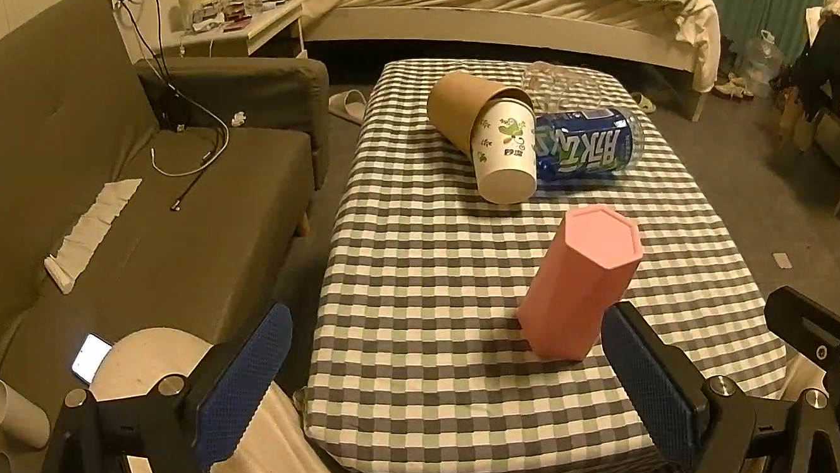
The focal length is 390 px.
The object referred to as the white paper cup at 503,156 is roughly 10 cm long.
The estimated width of the white paper cup at 503,156 is 6 cm.
The real-world distance between the pink cup at 594,253 and the white paper cup at 503,156 is approximately 15 cm.
